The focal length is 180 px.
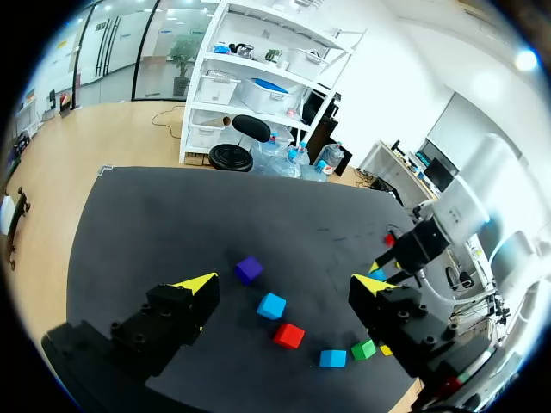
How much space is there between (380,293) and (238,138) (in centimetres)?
149.3

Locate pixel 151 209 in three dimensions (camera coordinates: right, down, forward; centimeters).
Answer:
(-24.4, -0.2, 27.0)

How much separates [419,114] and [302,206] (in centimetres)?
320.2

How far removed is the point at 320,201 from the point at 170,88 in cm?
318.6

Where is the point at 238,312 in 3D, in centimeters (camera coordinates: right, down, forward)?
(-6.7, 15.1, 23.0)

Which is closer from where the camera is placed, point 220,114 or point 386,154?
point 220,114

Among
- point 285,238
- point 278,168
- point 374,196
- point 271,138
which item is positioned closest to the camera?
point 285,238

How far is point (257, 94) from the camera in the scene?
1.17 metres

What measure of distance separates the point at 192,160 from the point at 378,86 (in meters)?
2.44

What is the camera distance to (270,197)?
427mm

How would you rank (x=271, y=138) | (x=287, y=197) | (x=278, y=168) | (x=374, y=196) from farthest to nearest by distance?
(x=271, y=138) → (x=278, y=168) → (x=374, y=196) → (x=287, y=197)

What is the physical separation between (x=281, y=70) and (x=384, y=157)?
8.161 feet

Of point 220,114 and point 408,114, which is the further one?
point 408,114

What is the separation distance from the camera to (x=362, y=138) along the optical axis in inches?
93.97

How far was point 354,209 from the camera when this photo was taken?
1.833 ft

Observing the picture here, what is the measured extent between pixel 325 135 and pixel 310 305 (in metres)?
1.85

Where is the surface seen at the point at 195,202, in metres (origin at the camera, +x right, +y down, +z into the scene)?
(-0.175, -0.015, 0.326)

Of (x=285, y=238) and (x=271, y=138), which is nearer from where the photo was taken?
(x=285, y=238)

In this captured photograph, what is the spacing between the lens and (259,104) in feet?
3.98

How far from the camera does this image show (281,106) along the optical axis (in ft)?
4.33

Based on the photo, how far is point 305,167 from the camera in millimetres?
1447

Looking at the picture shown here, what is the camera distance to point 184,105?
2.18m

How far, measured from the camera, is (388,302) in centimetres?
6.1
